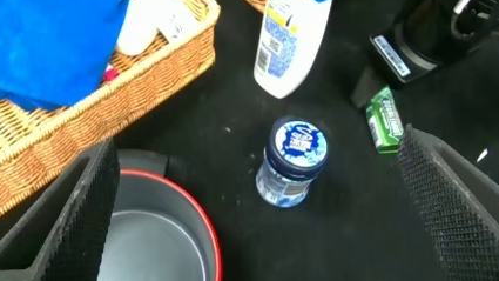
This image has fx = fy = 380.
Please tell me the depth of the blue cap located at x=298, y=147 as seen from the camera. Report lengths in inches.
Approximately 11.3 in

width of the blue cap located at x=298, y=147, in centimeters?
Approximately 4.4 cm

